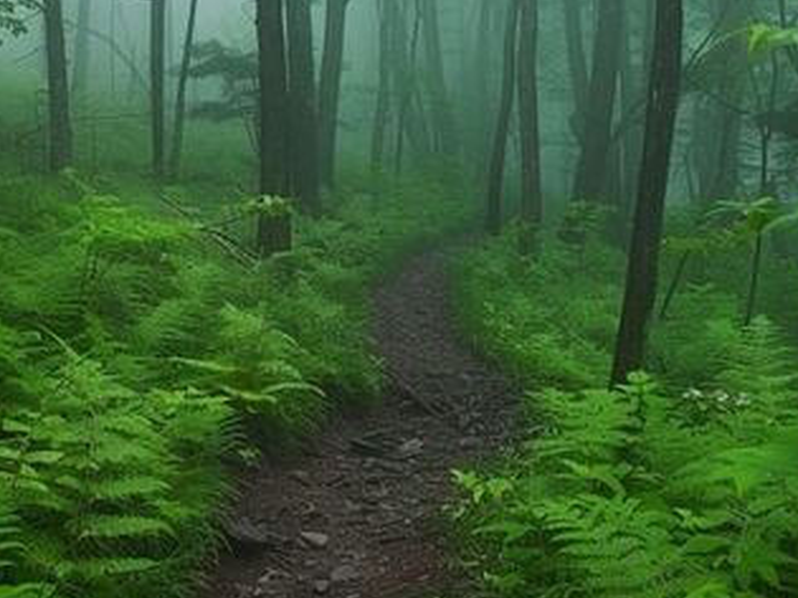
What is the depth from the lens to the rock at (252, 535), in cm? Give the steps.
Opposite edges: (223, 537), (276, 537)
Physical size across the view ≈ 32.5 cm
Size in pixels = 276 - 223 = 53 px
Focal length ≈ 970 px
Depth = focal length × physical size / size in pixels = 970 × 32.5 / 53 = 594.8 cm
